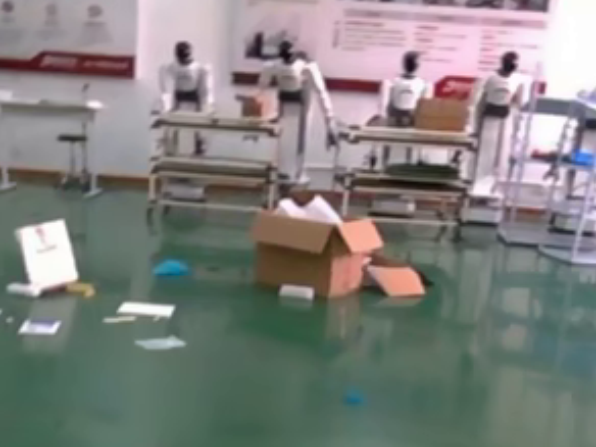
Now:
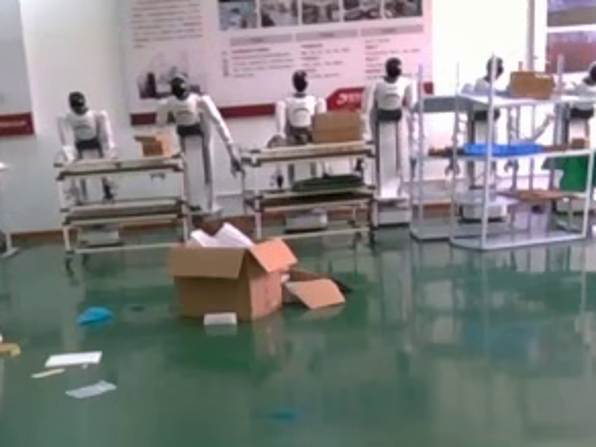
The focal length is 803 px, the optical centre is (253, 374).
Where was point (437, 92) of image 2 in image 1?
[550, 94]
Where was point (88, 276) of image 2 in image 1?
[167, 228]
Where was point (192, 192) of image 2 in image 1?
[283, 160]
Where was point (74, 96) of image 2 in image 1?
[181, 46]
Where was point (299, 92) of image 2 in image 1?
[407, 74]
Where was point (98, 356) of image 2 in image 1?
[171, 310]
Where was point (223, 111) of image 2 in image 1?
[327, 81]
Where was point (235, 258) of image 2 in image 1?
[322, 233]
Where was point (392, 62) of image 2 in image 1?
[509, 56]
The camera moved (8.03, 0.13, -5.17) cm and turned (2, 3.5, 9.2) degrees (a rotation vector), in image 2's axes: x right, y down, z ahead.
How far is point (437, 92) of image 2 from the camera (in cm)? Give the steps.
Match in image 1: (550, 94)
Lens distortion: small
Without the rotation = (550, 94) rotated by (-2, -3.5, -9.2) degrees = (448, 91)
Parallax in x = 448 - 437 = 11 px
Pixels from centre = 448 - 253 = 195 px
Depth = (focal length * move right - pixels from centre * move ahead) / parallax = (803 * 8.03 - 195 * (-5.17)) / 11 = (6448.09 - (-1008.15)) / 11 = 7456.24 / 11 = 677.8 cm
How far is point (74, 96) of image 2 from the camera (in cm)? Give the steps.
Match in image 1: (181, 46)
Lens distortion: small
Without the rotation = (181, 46) rotated by (-2, -3.5, -9.2) degrees = (83, 95)
Parallax in x = 83 - 74 = 9 px, too small to triangulate
Depth ~ 687.9 cm
